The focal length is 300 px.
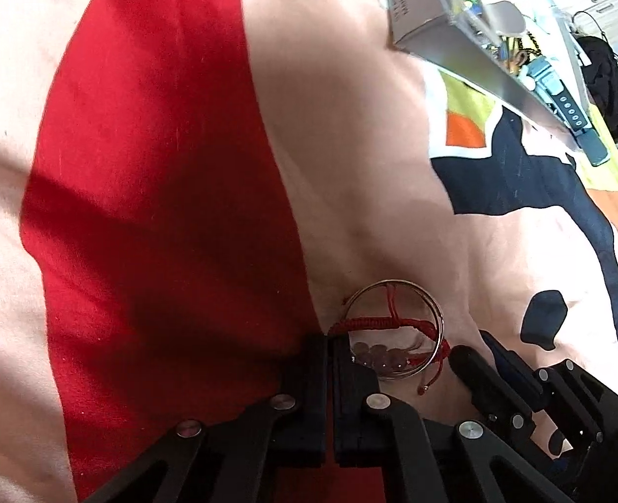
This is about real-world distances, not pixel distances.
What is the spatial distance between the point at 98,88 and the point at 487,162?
0.215 meters

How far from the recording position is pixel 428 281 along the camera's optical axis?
146 mm

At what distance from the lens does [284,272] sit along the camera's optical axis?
0.117m

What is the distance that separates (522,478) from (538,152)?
0.904 ft

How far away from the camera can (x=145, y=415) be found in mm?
81

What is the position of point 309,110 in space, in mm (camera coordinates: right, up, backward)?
(0, 59, -118)

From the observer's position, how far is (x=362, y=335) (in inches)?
5.11

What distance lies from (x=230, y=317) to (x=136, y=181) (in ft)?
0.182

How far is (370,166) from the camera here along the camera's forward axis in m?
0.137

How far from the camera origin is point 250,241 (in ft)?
0.359

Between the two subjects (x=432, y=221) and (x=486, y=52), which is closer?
(x=486, y=52)

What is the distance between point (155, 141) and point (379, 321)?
0.373ft

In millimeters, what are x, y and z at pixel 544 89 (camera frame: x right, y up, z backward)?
(184, 133, -159)

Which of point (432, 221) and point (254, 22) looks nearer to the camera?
point (254, 22)

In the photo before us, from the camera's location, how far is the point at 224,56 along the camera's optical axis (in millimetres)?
93

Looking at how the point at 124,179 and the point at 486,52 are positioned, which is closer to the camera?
the point at 124,179

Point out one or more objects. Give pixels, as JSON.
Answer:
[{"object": "red cord bracelet", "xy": [383, 325]}, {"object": "silver bangle", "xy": [393, 282]}]

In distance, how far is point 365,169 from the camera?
0.136 metres
